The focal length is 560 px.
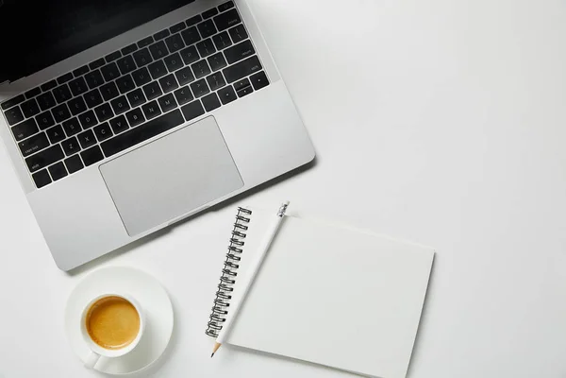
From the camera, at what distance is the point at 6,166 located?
2.47 ft

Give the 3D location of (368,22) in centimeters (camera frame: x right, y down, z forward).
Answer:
(12, -23, 76)

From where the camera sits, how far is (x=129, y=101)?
2.33 ft

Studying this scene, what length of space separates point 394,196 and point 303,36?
9.8 inches

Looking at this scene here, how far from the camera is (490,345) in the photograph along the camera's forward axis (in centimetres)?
74

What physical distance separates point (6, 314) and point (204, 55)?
1.44 ft

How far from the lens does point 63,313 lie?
75 centimetres

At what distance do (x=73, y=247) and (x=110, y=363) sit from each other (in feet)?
0.53

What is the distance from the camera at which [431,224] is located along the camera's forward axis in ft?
2.43

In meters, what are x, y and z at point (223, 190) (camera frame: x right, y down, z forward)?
(-0.08, 0.00, 0.71)

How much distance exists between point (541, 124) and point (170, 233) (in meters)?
0.52

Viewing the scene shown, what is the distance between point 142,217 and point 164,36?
233 mm

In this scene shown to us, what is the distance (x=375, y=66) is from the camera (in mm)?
754

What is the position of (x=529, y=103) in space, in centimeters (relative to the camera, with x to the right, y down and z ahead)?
(33, -11, 75)

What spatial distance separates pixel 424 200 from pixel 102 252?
1.39ft

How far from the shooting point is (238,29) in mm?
711

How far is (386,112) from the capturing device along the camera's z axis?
0.75m

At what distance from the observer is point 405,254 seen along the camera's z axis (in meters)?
0.73
